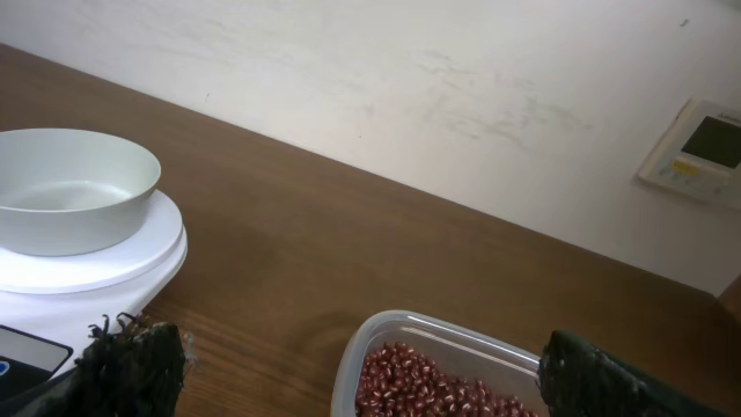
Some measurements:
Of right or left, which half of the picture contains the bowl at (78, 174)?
left
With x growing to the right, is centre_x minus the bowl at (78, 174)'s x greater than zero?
yes
